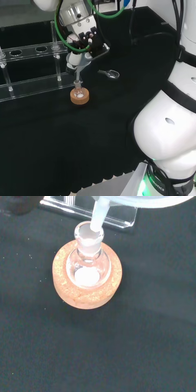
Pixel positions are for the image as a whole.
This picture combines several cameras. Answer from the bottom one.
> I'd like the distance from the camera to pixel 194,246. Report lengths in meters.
That's 0.351 m.
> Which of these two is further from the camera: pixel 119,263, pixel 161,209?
Pixel 161,209 is further.
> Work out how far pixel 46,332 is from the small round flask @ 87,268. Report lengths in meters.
Around 0.086 m, point to point.
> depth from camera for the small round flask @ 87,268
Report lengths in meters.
It's roughly 0.267 m from the lens.
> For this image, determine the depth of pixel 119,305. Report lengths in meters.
Roughly 0.306 m from the viewpoint.
